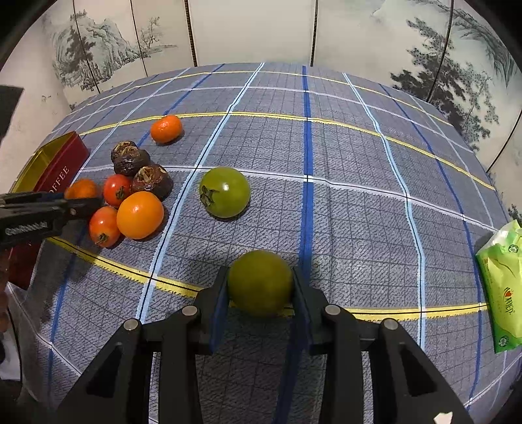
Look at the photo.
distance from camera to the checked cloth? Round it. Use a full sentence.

The checked cloth has a depth from the camera of 7 in.

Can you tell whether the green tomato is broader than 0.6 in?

Yep

